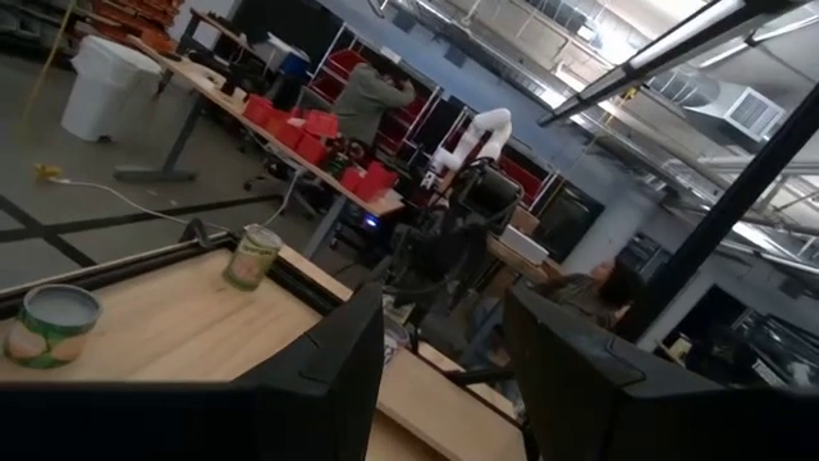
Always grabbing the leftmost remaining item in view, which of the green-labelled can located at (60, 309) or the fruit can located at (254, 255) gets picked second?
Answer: The fruit can
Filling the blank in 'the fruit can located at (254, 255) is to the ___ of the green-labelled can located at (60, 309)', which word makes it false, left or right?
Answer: Left
